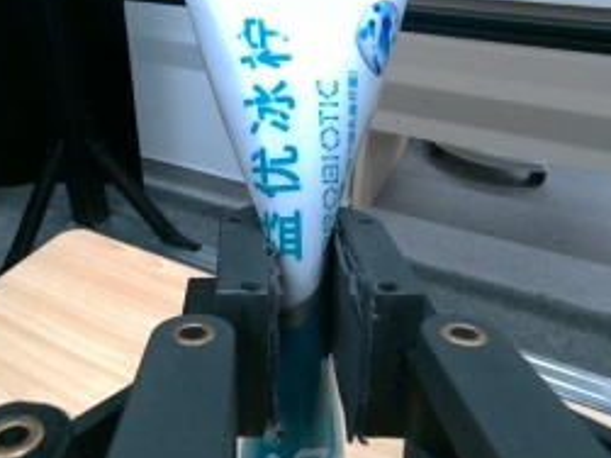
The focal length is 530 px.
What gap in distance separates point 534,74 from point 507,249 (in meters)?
0.51

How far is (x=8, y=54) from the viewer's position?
1.33 m

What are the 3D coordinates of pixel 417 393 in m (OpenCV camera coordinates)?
(0.015, 0.023, 0.076)

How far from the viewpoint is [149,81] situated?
1.45 metres

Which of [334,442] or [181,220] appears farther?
[181,220]

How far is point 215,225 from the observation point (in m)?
1.52

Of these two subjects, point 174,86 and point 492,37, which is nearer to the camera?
point 492,37

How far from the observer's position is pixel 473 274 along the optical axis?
1.41 m

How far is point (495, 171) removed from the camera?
72.22 inches

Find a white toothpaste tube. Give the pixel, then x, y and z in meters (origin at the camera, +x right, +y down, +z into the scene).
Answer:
(295, 81), at (-0.002, -0.023, 0.081)

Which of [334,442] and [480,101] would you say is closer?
[334,442]

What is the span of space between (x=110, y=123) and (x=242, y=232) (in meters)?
1.40

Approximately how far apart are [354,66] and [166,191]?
5.348 ft

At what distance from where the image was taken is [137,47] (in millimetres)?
1394

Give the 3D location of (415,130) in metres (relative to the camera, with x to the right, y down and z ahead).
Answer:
(0.268, -0.246, 1.346)

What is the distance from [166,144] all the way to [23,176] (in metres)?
0.45

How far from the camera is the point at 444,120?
1.30 m

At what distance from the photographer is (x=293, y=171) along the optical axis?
8.6cm
